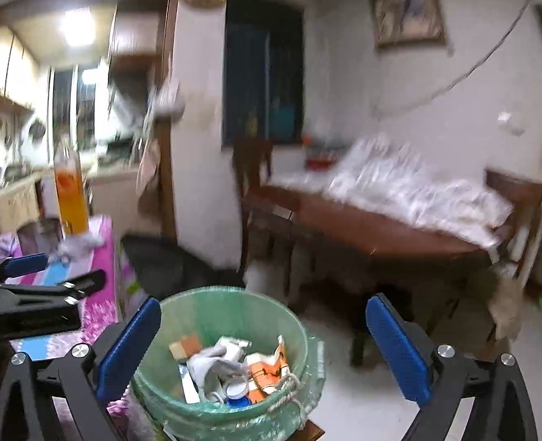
**Question:** Find the depth of point (269, 90). Answer in cm. No need to be exact. Say it as you would aloud.
**Answer:** one hundred eighty-nine centimetres

**Question:** What's the camera's distance to point (50, 172)? Answer in cm. No need to be exact. Say it as you would aloud.
**Answer:** two hundred twenty-six centimetres

**Question:** Camera-to-point (331, 98) range? Answer in cm. No need to be exact. Say it as you would aloud.
**Answer:** two hundred six centimetres

**Question:** If I'm looking through this camera, how far away is point (273, 154)? Answer in cm. No need to be exact. Say it as you would aloud.
**Answer:** one hundred ninety-seven centimetres

**Question:** Tell which is farther away: point (234, 254) or point (396, 222).
**Answer:** point (234, 254)

